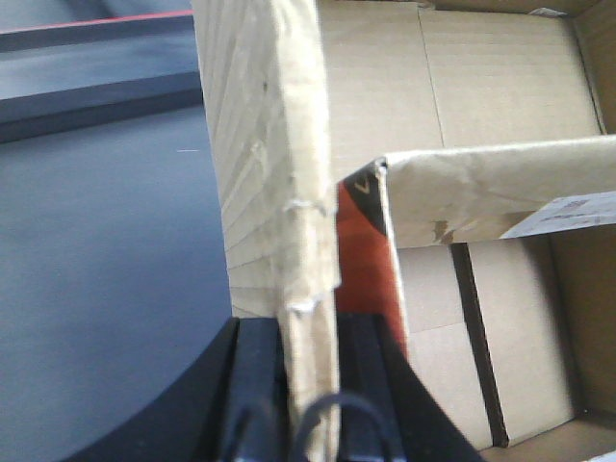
I'd like the distance from the camera to pixel (227, 420). Tell me briefly.
=> Maybe 7.8 cm.
depth of the box wall at (269, 143)
Tell me briefly.
=> 10.0 cm, roughly.
Depth of pixel (259, 274) from the viewer? Tell me briefly.
=> Maybe 12.1 cm.
Length of the straight line joining pixel (128, 331) and the box wall at (269, 143)? Tell me briefly.
=> Roughly 53.7 cm.
Give me the depth of pixel (128, 331). Tell me briefly.
=> I'd estimate 57.3 cm.
